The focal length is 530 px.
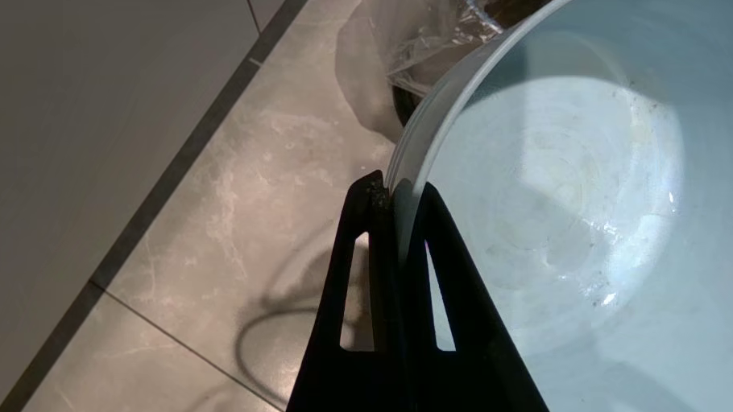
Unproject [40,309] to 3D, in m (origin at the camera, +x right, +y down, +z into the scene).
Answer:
(-0.311, 0.099, 0.483)

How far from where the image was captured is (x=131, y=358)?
0.634m

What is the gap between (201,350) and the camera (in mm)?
641

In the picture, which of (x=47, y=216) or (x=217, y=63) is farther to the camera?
(x=217, y=63)

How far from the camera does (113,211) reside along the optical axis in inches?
20.01

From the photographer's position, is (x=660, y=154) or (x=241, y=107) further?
(x=241, y=107)

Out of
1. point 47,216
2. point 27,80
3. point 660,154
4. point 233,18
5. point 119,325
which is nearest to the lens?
point 660,154

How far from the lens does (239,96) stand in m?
0.701

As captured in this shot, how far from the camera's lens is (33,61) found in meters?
0.319

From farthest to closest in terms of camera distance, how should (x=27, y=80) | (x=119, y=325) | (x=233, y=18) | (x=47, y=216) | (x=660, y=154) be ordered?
(x=119, y=325), (x=233, y=18), (x=47, y=216), (x=27, y=80), (x=660, y=154)

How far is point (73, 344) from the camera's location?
2.078 feet

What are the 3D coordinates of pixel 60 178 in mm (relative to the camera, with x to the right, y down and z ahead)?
(-243, -22, 404)

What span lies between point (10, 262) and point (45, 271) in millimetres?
54

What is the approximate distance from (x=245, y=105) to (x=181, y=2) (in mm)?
271

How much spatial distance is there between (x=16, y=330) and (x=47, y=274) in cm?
5.9

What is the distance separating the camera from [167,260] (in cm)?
65.8

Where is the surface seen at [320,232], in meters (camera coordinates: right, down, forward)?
(-0.060, 0.035, 0.674)

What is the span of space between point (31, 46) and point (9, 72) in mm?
21

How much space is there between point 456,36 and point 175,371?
1.654ft

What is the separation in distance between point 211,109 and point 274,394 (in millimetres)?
378

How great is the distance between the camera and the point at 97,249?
0.519 metres

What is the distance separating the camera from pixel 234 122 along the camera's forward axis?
27.35 inches

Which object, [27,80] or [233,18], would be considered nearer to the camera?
[27,80]
